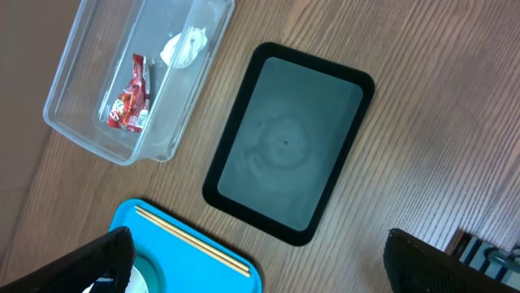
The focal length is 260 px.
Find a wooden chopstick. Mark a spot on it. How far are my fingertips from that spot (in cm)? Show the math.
Where the fingertips would meet: pixel (257, 242), depth: about 9.5 cm
Wooden chopstick: pixel (203, 247), depth: about 45.9 cm
Forward = object depth - fingertip depth = 45.9 - 9.5 = 36.4 cm
Right of the fingertips: about -9.4 cm
Down from the fingertips: about 14.2 cm
Straight-line distance = sqrt(forward^2 + right^2 + down^2) = sqrt(36.4^2 + (-9.4)^2 + 14.2^2) = 40.2 cm
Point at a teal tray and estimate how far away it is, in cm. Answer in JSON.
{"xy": [190, 272], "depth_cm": 47.1}
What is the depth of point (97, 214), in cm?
52.1
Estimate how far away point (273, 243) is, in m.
0.438
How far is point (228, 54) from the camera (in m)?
0.453
